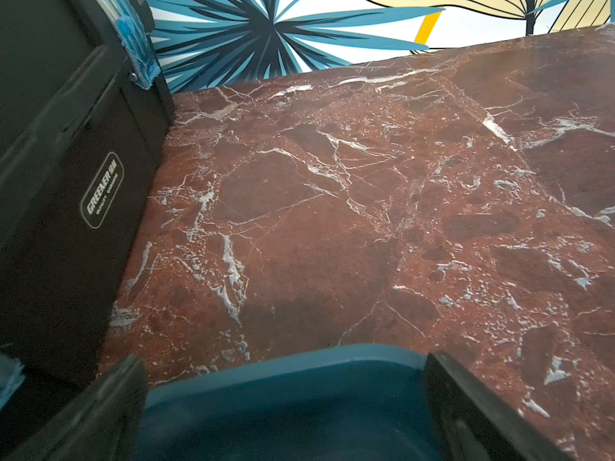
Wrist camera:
**In the end effector's frame, where vertically is the black moulded-plastic toolbox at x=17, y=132 compared with the gripper's line of pointing? Tell me briefly.**
Moving 5.2 centimetres up aligns it.

**What forward advance puts the fingertips level with the black moulded-plastic toolbox? Tell me briefly.**
Around 7.8 centimetres forward.

**I need to line up with the black moulded-plastic toolbox. How far sideways? Tell me briefly.**
Around 13.0 centimetres to the left.

